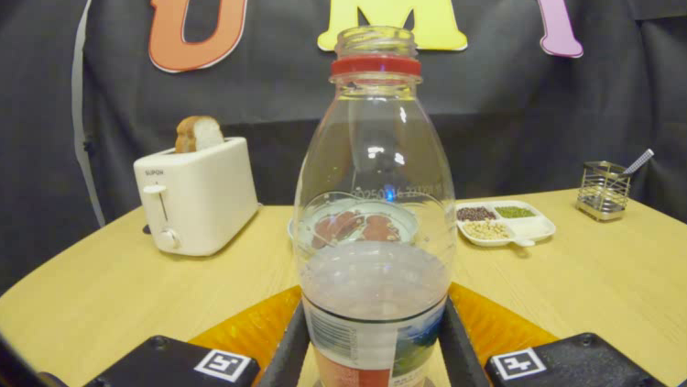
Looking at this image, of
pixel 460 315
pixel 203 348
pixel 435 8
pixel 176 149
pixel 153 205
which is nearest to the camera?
pixel 203 348

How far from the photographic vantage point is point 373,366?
4.11 inches

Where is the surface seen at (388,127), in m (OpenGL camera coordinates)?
(0.015, 0.025, -0.095)

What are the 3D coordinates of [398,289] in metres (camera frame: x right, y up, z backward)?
(0.018, -0.038, -0.097)

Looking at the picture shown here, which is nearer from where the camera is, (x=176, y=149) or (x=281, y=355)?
(x=281, y=355)

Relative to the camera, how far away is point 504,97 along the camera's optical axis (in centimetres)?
59.8

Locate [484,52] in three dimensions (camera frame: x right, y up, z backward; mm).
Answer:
(324, 374, -572)

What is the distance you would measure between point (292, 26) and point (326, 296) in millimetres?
656

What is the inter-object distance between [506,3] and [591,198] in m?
0.60

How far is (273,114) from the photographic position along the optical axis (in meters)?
0.60

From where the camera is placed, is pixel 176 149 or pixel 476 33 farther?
pixel 476 33

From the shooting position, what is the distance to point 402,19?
55.7 cm

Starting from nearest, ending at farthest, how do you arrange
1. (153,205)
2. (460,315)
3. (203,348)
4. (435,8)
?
(203,348) < (460,315) < (153,205) < (435,8)

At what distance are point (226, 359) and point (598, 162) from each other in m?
0.67

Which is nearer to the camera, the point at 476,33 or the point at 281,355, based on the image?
the point at 281,355

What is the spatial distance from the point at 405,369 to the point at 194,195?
350 millimetres

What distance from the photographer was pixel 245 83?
0.58 meters

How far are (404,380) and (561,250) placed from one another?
350 millimetres

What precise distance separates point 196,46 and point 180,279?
576 millimetres

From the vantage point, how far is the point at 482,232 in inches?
15.89

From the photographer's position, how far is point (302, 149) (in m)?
0.62

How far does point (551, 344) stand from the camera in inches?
2.62

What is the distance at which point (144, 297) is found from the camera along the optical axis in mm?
293
